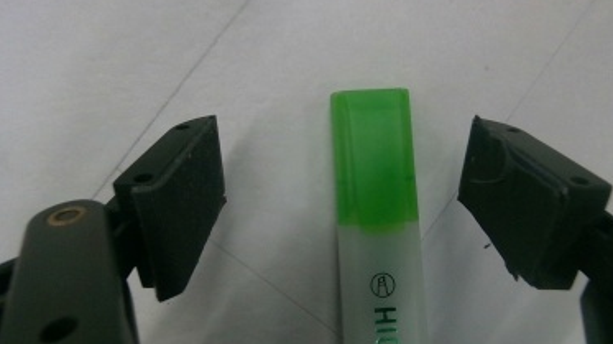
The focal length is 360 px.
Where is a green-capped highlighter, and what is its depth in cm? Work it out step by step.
Position in the image: (383, 302)
Edge pixels: (337, 233), (418, 229)
Size in the image = √((418 − 337)² + (233 − 229)²) = 81 px
Physical size ≈ 2.3 cm
Depth = focal length × physical size ÷ size in the image = 360 × 2.3 ÷ 81 = 10.2 cm
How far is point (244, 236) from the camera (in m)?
0.115
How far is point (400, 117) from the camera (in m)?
0.104
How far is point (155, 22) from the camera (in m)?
0.117
